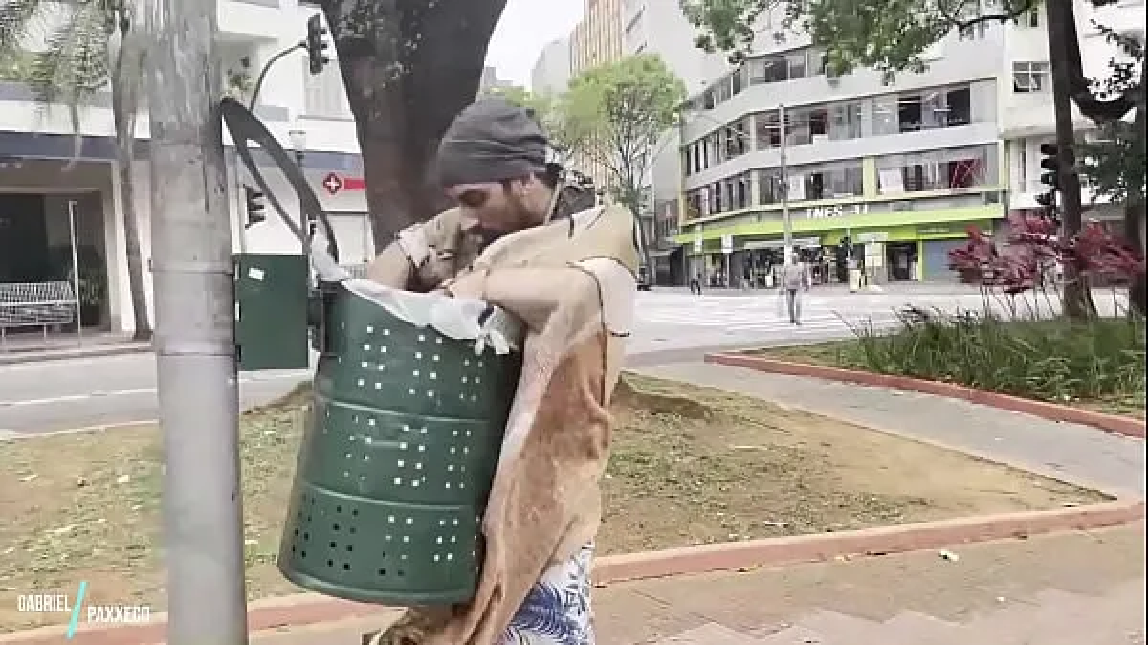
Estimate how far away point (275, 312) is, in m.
1.94
